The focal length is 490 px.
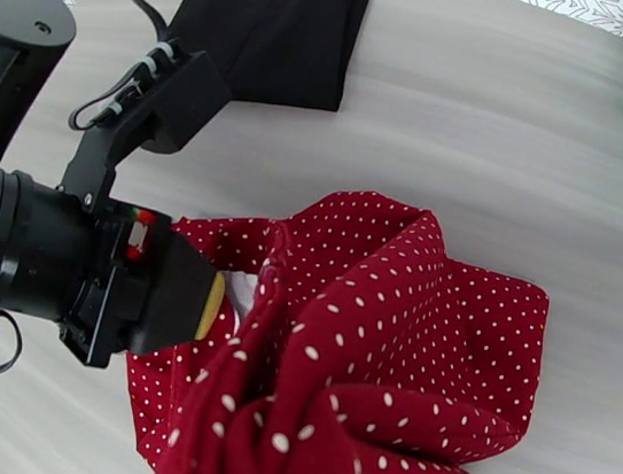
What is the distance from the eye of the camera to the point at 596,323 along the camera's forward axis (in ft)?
1.044

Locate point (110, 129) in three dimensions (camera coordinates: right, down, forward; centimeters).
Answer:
(-9.5, -5.2, 20.9)

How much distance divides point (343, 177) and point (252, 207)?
80 millimetres

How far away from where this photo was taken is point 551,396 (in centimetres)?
30.4

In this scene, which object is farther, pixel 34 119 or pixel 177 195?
pixel 34 119

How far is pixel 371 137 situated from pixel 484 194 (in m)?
0.111

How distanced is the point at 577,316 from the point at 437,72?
10.17 inches

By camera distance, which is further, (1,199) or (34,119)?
(34,119)

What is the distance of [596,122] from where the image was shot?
0.388 meters

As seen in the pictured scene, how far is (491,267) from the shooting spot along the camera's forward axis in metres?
0.351

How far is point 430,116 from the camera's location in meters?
0.416

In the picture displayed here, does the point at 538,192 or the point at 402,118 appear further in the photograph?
the point at 402,118

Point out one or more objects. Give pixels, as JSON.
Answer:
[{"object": "red garment", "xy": [368, 373]}]

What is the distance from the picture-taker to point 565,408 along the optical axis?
11.75 inches

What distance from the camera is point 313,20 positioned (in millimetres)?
454

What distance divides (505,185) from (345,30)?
221mm

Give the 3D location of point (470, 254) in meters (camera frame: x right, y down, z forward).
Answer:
(0.122, 0.012, 0.359)

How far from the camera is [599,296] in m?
0.325
